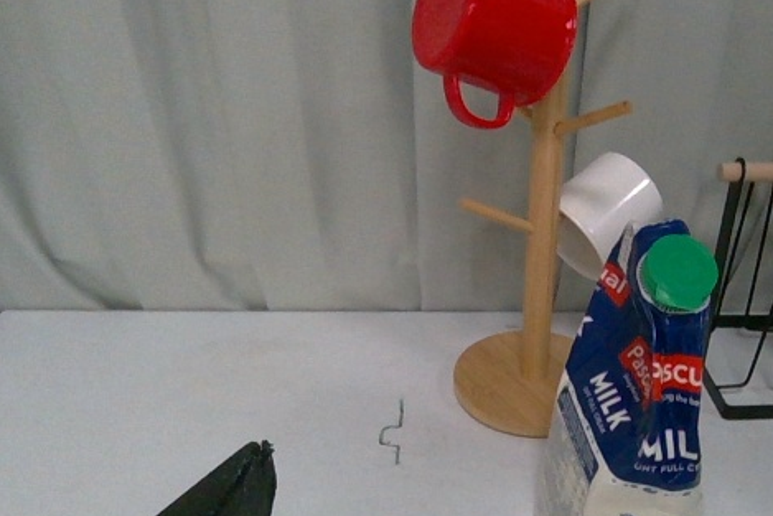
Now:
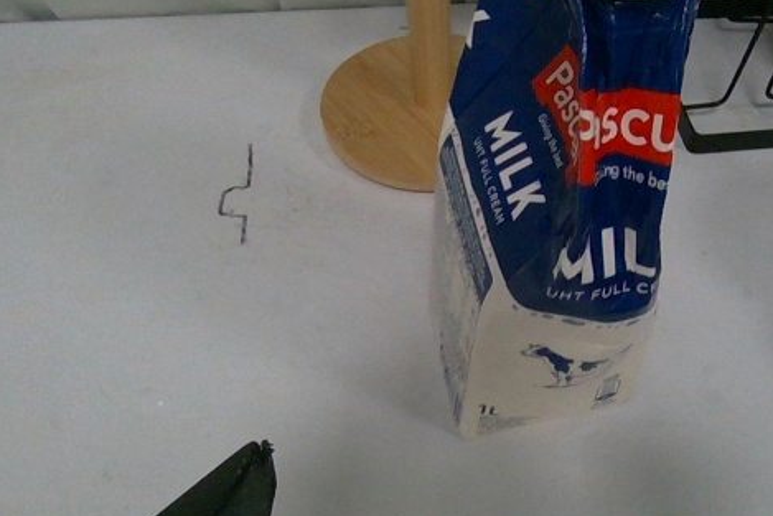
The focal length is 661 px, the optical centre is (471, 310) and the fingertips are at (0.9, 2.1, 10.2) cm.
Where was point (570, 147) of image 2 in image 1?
[644, 390]
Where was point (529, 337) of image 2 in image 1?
[621, 506]
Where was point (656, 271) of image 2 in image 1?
[698, 456]
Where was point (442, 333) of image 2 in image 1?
out of view
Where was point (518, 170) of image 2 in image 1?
[612, 403]
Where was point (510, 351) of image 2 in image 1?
out of view
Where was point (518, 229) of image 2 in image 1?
[614, 436]
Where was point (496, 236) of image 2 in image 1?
[601, 440]
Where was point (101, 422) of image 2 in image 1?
out of view
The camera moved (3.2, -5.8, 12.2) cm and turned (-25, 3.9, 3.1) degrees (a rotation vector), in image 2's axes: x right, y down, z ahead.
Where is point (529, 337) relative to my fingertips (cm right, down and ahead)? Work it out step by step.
Match in image 1: (621, 506)
Lens distortion: small
Corrected for the turn = (621, 506) rotated by (25, -3.9, -3.1) degrees = (572, 204)
Shift in y = 204 - 337 = -133 px
Pixels from centre = 204 - 310 = -106 px
Depth = (focal length · move down - pixels from centre · move ahead) / shift = (661 · (-5.8) - (-106) · 12.2) / (-133) = (-3833.8 - (-1293.2)) / (-133) = -2540.6 / (-133) = 19.1 cm
Right of the camera = (x - centre x) · depth / focal length = (529 - 471) · 19.1 / 661 = 1.7 cm
Down from the camera = (y - centre y) · depth / focal length = (337 - 310) · 19.1 / 661 = 0.8 cm
Offset = (right, down, depth) - fingertips = (1.7, 0.8, 19.1) - (0.9, 2.1, 10.2) = (0.8, -1.3, 8.9) cm
Between the fingers? no
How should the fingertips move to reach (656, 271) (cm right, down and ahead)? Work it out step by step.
Match in image 1: (698, 456)
Lens distortion: small
Corrected for the turn = (698, 456) rotated by (25, -3.9, -3.1) degrees = (649, 152)
Shift in y = 152 - 271 = -119 px
Pixels from centre = 152 - 310 = -158 px
Depth = (focal length · move down - pixels from centre · move ahead) / shift = (661 · (-5.8) - (-158) · 12.2) / (-119) = (-3833.8 - (-1927.6)) / (-119) = -1906.2 / (-119) = 16.0 cm
Right of the camera = (x - centre x) · depth / focal length = (656 - 471) · 16.0 / 661 = 4.5 cm
Down from the camera = (y - centre y) · depth / focal length = (271 - 310) · 16.0 / 661 = -0.9 cm
Offset = (right, down, depth) - fingertips = (4.5, -0.9, 16.0) - (0.9, 2.1, 10.2) = (3.6, -3.0, 5.8) cm
Between the fingers? no
